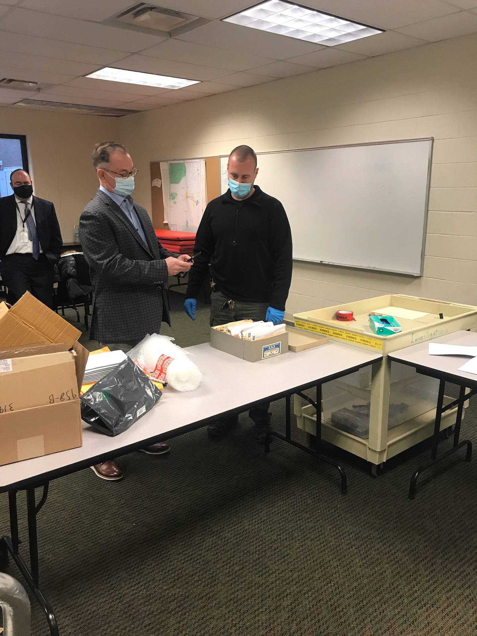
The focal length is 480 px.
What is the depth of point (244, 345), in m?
2.102
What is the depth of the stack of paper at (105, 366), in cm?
176.7
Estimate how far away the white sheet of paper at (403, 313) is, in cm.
283.4
